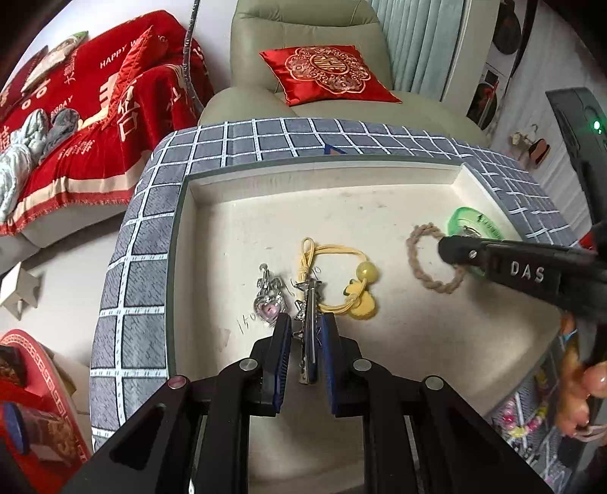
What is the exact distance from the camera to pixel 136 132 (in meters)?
0.468

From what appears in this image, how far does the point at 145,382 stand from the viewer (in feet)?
0.339

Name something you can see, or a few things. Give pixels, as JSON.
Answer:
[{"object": "green indicator light", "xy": [596, 125]}]

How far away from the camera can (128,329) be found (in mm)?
118

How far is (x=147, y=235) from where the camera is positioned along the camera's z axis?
15.9 cm

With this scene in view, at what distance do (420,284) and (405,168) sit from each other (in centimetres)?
11.9

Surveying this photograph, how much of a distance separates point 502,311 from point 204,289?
0.232m

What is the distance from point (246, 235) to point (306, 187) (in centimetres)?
6.9

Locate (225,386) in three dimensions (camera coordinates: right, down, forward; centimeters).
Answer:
(-2.5, 4.0, 6.3)

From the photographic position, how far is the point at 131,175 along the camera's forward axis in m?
0.531

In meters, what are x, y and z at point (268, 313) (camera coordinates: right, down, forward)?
(-0.022, 0.030, 0.131)

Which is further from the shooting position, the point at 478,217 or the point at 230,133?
the point at 230,133

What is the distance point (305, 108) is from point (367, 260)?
2.011ft

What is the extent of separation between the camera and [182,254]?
130mm

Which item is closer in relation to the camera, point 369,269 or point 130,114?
point 369,269

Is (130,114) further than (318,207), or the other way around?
(130,114)

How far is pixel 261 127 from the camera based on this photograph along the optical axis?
27.4 cm

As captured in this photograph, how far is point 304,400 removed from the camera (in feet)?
0.353
